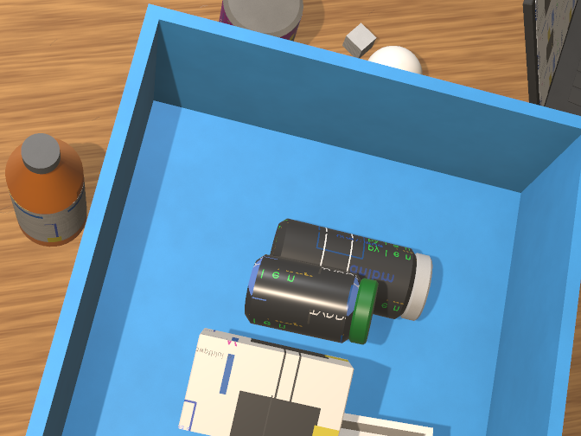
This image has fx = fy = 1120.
In this picture, how far from the camera is the surface at (525,210)? Report lengths in inches. Answer: 42.7 inches
Give me the depth of the bottle at (47,189). Report lengths in inches. Answer: 36.0 inches
In terms of depth, which comes first from the camera: the cube at (359,41) or the box at (263,389)? Answer: the box
I want to know how far the jar at (363,259) is from the camera. Report lengths in inches. Answer: 39.3 inches
Which object, the surface at (519,2) or the surface at (369,280), has more distance to the camera? Answer: the surface at (519,2)
Say the depth of the surface at (252,10). Report lengths in inches. Answer: 39.9 inches
Give me the depth of the surface at (400,112). Report lengths in inches. Answer: 39.4 inches
How much distance separates the camera from the surface at (286,14)? Report lengths in inches. Answer: 40.1 inches
